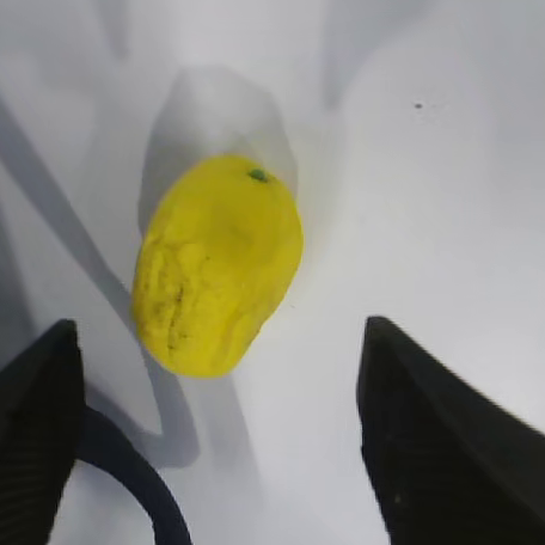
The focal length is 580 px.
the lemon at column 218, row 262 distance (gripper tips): 4.5 cm
